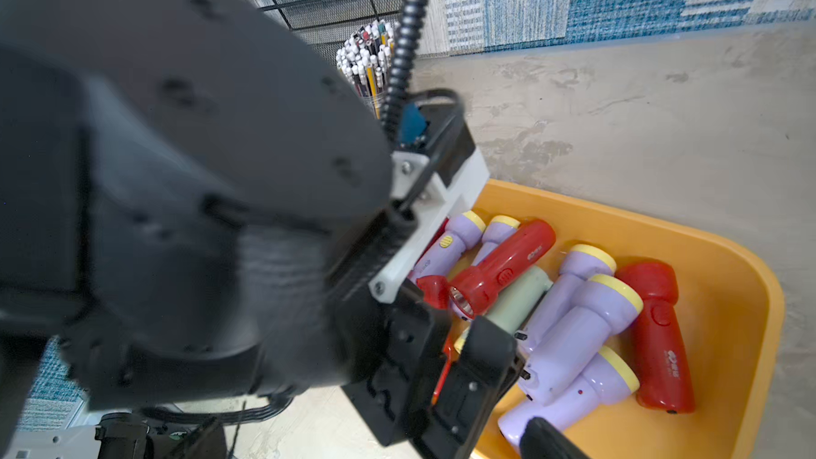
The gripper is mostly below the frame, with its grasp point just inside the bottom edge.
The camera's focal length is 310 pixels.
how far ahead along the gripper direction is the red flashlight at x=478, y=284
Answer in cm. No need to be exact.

21

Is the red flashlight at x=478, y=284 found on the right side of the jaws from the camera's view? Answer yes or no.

yes

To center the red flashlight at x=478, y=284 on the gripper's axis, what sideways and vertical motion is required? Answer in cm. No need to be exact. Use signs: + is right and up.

[10, -7]

